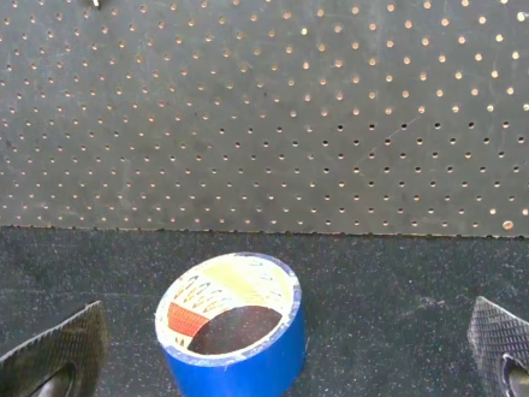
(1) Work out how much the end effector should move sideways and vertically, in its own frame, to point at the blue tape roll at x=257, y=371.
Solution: left 0.019 m and down 0.119 m
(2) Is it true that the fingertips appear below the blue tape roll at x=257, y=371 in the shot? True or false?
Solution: false
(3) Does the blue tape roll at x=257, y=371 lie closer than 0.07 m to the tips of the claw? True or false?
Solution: false
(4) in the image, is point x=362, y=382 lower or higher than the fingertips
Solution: lower
